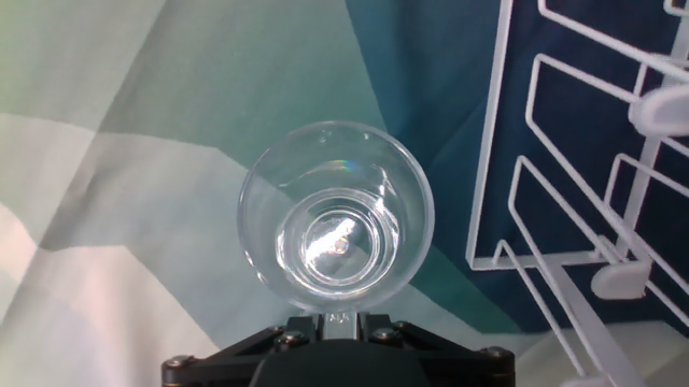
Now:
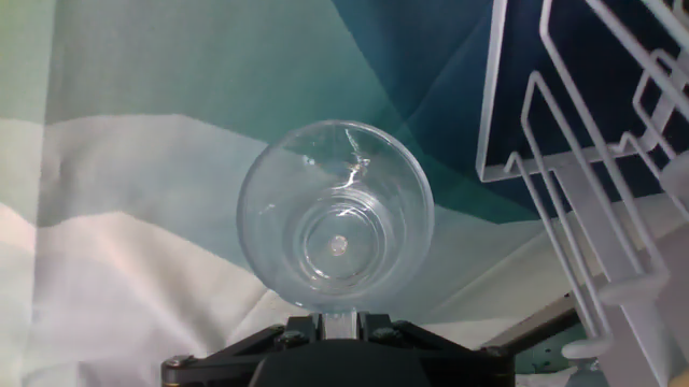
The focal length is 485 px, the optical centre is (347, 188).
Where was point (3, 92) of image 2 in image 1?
[72, 96]
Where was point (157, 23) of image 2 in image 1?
[224, 58]
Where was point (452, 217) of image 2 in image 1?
[441, 315]
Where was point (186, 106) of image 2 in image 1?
[223, 140]
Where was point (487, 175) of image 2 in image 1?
[476, 264]
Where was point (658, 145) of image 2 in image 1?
[630, 261]
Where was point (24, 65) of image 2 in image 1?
[101, 73]
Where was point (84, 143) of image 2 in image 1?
[120, 161]
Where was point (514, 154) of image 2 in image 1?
[502, 242]
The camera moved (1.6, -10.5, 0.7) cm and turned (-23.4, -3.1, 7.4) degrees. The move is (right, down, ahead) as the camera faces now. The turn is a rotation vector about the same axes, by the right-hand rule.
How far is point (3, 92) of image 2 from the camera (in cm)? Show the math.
In image 1: (72, 96)
Lens distortion: small
With the camera's turn undone = (72, 96) rotated by (23.4, 3.1, -7.4) degrees = (40, -89)
Parallax in y = -89 − 92 = -181 px
Pixels from centre = -89 − 188 = -277 px
Depth = (focal length × move down − pixels from centre × move ahead) / parallax = (485 × (-10.5) − (-277) × 0.7) / (-181) = (-5092.5 − (-193.9)) / (-181) = -4898.6 / (-181) = 27.1 cm
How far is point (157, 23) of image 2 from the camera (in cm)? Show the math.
In image 1: (224, 58)
Lens distortion: small
With the camera's turn undone = (224, 58) rotated by (23.4, 3.1, -7.4) degrees = (195, -170)
Parallax in y = -170 − 23 = -193 px
Pixels from centre = -170 − 188 = -358 px
Depth = (focal length × move down − pixels from centre × move ahead) / parallax = (485 × (-10.5) − (-358) × 0.7) / (-193) = (-5092.5 − (-250.6)) / (-193) = -4841.9 / (-193) = 25.1 cm
